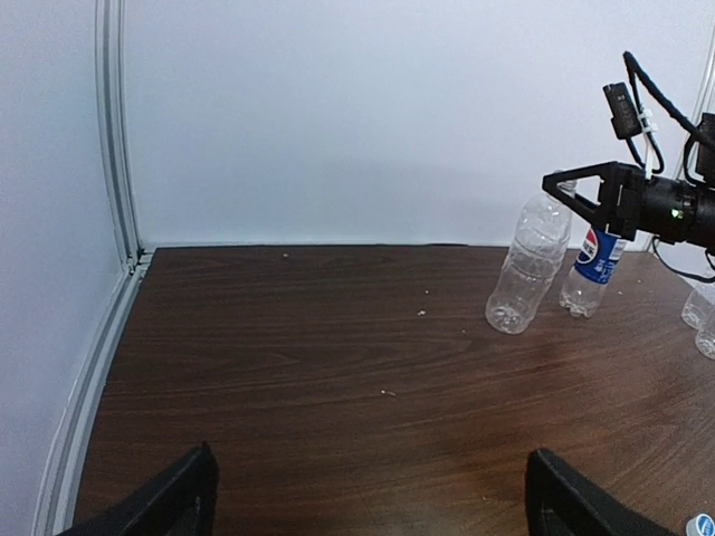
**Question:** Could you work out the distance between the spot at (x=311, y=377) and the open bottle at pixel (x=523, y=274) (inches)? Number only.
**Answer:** 9.8

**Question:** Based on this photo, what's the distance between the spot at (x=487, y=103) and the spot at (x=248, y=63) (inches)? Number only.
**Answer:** 14.4

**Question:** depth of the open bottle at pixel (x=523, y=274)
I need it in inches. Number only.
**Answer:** 15.2

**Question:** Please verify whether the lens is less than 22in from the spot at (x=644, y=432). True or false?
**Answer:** true

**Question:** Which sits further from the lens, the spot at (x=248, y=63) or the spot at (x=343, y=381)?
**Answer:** spot at (x=248, y=63)

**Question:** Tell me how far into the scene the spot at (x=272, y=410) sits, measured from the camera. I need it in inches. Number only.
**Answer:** 12.3

